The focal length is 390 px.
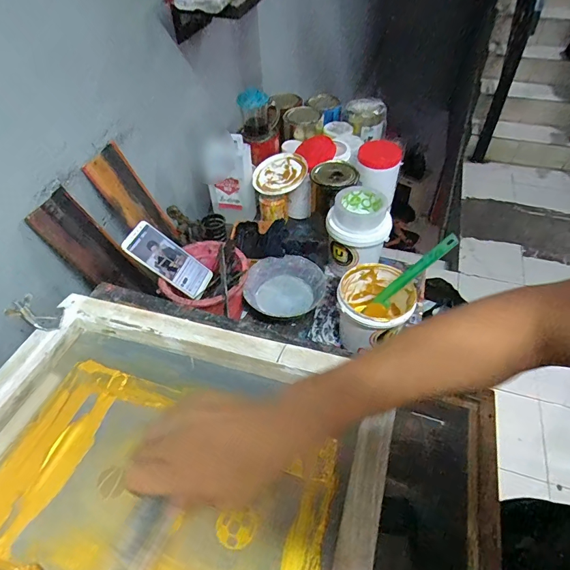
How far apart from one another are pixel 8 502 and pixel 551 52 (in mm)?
2965

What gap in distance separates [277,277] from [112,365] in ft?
1.248

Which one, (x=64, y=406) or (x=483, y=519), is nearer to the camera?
(x=483, y=519)

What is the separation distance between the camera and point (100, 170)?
685 millimetres

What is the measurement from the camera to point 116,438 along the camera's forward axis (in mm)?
439

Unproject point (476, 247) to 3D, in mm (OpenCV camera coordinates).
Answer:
(969, -188, 1959)

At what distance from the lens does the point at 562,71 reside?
2.184m

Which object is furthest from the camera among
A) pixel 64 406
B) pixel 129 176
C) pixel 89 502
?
pixel 129 176

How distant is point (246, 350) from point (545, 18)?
234.4cm

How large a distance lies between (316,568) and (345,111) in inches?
40.86

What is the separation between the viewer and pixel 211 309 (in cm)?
64.5

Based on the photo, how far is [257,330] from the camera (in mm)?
562

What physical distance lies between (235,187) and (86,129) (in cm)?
31.8

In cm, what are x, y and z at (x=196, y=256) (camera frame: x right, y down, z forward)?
(-16.9, -5.4, 73.9)

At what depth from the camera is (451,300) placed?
4.739 ft

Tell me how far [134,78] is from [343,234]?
52.7 centimetres

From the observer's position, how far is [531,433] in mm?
1336

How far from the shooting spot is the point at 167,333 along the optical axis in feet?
1.615

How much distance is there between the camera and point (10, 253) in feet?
1.966

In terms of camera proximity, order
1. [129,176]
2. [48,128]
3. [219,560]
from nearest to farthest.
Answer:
1. [219,560]
2. [48,128]
3. [129,176]

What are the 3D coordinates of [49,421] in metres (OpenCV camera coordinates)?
(-0.279, 0.161, 0.459)

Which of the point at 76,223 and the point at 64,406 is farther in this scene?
the point at 76,223

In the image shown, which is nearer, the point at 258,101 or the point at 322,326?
the point at 322,326
